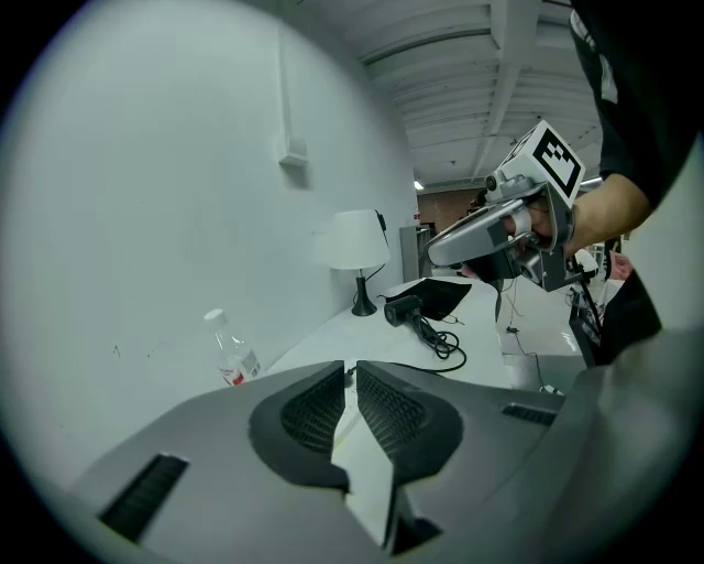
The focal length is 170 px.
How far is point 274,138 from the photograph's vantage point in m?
0.359

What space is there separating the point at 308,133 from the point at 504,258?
2.188 feet

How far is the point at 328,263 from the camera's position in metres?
0.585

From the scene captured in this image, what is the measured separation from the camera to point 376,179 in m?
0.896

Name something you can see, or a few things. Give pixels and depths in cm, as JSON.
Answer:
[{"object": "hair dryer", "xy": [405, 311], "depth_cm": 48.0}]

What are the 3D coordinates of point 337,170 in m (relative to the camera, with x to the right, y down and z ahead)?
(-0.059, -0.460, 0.596)

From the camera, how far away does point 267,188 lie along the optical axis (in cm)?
37.3

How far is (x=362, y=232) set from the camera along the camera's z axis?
46.5cm

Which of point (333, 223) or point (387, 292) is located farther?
point (387, 292)

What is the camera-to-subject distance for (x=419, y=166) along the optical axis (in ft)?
11.562

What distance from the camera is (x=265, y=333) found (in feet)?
1.284

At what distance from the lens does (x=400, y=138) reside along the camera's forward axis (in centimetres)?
137.7

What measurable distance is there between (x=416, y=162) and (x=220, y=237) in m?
4.432

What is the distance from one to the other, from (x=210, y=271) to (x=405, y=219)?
4.691 feet

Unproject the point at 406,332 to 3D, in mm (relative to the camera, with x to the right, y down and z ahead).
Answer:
(158, 140, 456)

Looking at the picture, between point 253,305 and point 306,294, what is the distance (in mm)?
172

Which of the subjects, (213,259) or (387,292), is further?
(387,292)

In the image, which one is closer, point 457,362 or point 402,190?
point 457,362
